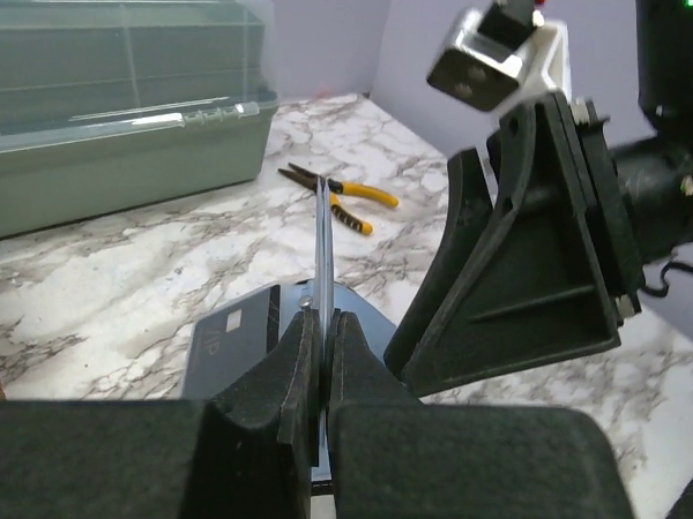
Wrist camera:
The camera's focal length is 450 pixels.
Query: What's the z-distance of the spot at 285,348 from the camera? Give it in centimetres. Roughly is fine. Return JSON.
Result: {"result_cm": 11}
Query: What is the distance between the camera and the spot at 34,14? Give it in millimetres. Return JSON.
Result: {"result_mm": 337}
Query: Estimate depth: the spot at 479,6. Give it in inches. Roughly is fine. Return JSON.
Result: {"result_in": 25}
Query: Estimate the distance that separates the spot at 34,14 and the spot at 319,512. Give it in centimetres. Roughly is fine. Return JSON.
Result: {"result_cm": 40}
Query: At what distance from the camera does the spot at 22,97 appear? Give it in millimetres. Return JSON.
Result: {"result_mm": 363}
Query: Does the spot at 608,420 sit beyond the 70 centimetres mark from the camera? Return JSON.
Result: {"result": false}
